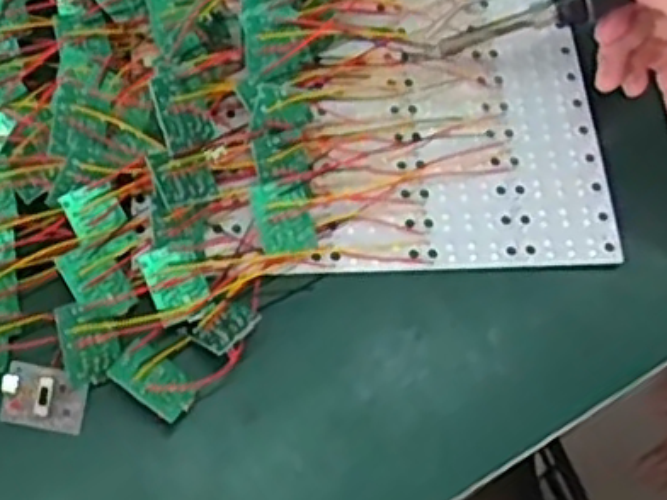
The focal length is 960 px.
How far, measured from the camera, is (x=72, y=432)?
40.2 centimetres

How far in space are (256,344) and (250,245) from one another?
0.151ft

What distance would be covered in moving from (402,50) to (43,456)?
0.878 ft

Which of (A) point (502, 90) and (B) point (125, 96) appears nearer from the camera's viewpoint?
(B) point (125, 96)

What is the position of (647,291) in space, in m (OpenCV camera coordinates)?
(0.144, 0.020, 0.476)

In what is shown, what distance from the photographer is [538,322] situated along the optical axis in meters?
0.461

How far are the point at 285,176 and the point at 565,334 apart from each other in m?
0.148

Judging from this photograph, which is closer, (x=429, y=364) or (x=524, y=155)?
(x=429, y=364)

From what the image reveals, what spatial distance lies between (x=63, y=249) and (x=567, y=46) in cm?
27.8

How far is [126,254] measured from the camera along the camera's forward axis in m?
0.433

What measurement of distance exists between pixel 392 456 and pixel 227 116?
0.601 ft

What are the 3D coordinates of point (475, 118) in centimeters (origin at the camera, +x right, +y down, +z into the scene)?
(6.9, -6.6, 49.6)

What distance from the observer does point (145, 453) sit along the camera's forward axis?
1.325 ft

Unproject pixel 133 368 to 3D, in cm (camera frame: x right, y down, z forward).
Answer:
(-8.6, 5.1, 40.4)

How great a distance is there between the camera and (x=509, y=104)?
1.645 ft

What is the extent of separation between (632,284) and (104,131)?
10.16 inches

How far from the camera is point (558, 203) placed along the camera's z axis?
0.481 m

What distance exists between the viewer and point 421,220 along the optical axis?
18.45 inches

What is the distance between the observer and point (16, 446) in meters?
0.397

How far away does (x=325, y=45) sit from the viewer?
49.7 centimetres

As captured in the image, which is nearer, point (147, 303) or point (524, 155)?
point (147, 303)
